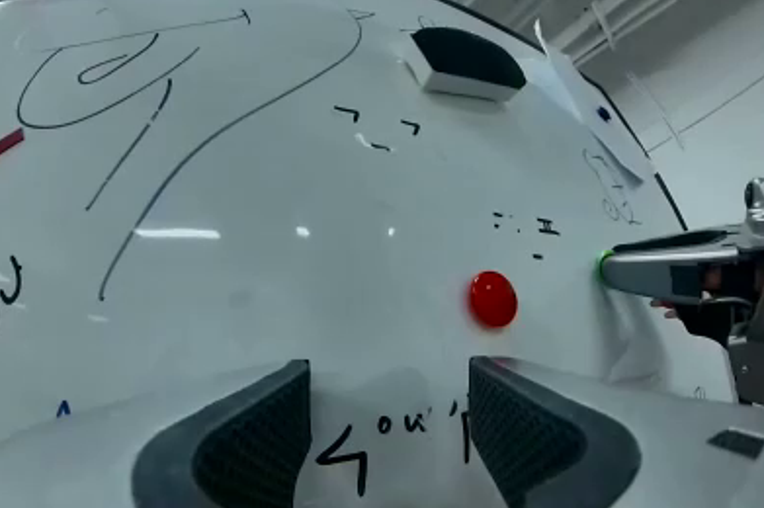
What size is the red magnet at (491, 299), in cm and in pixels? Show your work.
Real size ≈ 3.0 cm
Endpoints: (491, 270), (491, 329)
Size in the image = 329 - 270 = 59 px
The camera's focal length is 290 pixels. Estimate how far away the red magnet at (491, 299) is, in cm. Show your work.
Distance from the camera = focal length * real size / size in the image = 290 * 3.0 / 59 = 14.7 cm
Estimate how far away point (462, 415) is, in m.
0.116
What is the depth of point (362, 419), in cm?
10.2
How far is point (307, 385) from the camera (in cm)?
8.5
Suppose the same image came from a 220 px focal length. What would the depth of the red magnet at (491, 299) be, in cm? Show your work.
Distance from the camera = focal length * real size / size in the image = 220 * 3.0 / 59 = 11.2 cm
